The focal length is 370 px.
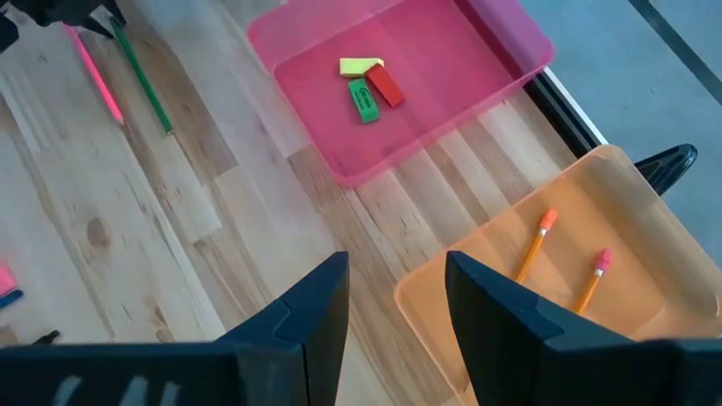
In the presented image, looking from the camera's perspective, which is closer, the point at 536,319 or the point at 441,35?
the point at 536,319

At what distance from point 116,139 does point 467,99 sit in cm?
38.3

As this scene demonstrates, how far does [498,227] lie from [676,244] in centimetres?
16.0

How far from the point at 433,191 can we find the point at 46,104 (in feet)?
1.39

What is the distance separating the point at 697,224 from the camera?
1.33 meters

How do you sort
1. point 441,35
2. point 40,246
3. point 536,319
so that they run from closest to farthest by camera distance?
point 536,319 < point 40,246 < point 441,35

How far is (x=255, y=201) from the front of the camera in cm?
37.7

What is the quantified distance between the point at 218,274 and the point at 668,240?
1.430 ft

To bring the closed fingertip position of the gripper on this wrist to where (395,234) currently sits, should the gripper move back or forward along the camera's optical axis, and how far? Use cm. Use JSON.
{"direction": "forward", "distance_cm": 26.8}

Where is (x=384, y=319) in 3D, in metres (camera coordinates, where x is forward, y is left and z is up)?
(0.357, -0.015, -0.112)

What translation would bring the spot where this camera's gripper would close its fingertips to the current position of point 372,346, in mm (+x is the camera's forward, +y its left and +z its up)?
(241, 6, -118)

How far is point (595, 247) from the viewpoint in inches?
15.09

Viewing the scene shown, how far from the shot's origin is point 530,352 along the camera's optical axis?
0.203 ft

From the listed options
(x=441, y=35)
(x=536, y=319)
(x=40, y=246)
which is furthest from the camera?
(x=441, y=35)

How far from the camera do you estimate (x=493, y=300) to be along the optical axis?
0.245 feet

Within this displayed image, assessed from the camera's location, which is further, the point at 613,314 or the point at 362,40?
the point at 362,40

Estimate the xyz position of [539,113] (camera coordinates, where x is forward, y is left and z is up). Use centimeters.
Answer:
(41.8, -19.6, 10.5)

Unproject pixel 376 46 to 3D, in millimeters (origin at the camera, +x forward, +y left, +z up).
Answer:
(425, -9, 184)

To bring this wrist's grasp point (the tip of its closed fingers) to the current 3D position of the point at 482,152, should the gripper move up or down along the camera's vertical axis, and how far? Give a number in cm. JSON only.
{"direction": "up", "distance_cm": 7.5}

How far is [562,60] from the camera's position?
4.816ft

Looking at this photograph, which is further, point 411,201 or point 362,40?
point 362,40

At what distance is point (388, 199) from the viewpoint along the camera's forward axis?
38.5cm

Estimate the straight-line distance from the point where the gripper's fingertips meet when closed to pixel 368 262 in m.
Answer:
0.26

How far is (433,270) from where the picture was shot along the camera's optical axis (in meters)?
0.37

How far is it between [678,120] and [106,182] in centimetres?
185.5

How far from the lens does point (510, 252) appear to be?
14.91 inches

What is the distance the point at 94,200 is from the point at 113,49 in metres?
0.17
